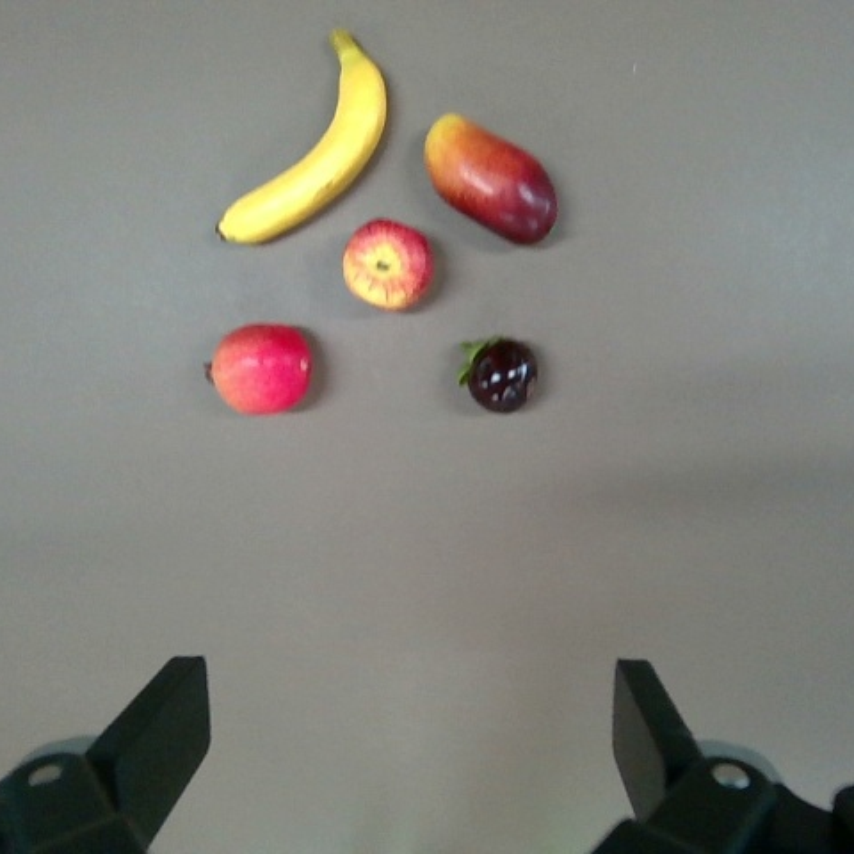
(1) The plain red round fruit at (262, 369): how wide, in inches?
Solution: 3.2 in
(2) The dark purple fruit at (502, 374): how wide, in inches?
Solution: 1.9 in
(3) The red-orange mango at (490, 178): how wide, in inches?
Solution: 2.5 in
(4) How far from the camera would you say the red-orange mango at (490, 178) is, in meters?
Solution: 0.516 m
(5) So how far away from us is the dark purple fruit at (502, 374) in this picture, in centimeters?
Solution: 54.5 cm
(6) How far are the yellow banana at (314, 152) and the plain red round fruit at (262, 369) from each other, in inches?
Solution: 7.0 in
